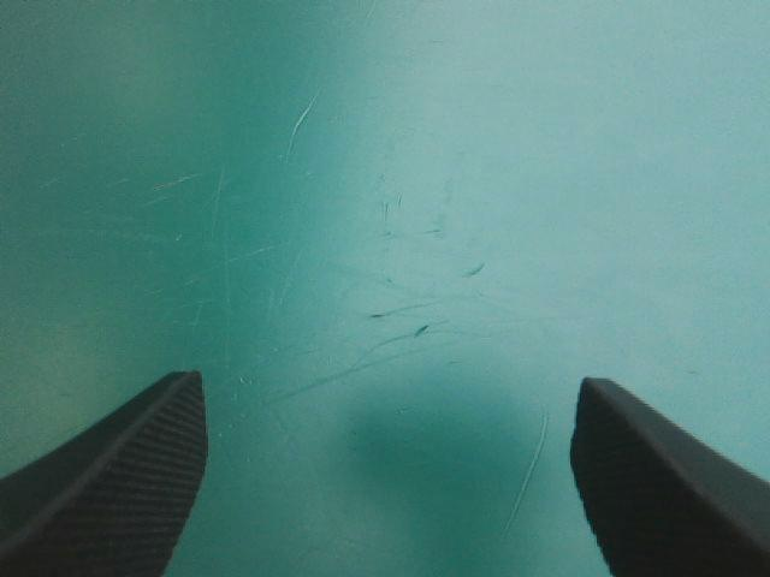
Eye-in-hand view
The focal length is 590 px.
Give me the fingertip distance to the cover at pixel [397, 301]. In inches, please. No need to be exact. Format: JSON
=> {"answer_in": 5}
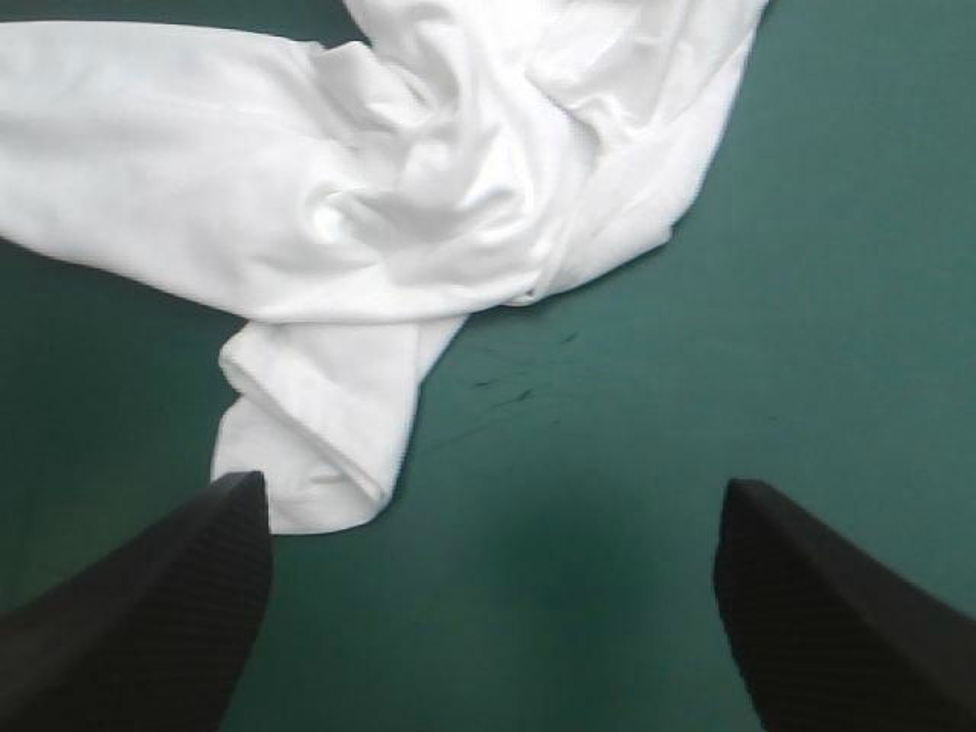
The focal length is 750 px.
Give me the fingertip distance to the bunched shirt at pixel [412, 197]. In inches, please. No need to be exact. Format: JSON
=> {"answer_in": 9}
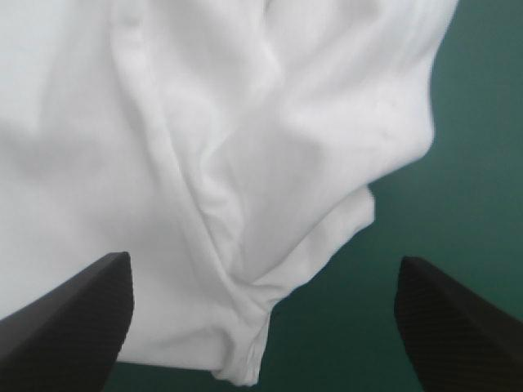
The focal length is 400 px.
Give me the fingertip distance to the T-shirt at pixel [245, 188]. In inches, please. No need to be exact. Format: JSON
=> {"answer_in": 3}
